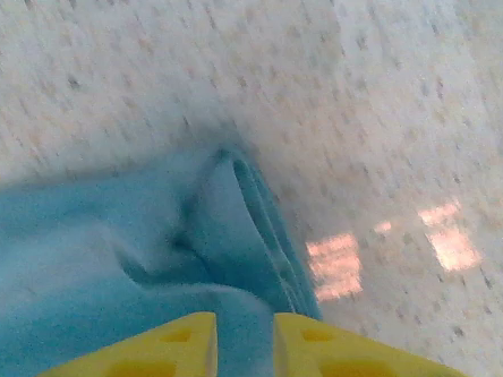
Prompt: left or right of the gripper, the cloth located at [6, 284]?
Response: Left

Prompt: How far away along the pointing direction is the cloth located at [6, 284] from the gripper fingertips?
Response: 61 mm

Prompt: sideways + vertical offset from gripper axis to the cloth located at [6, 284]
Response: Left: 89 mm; down: 40 mm

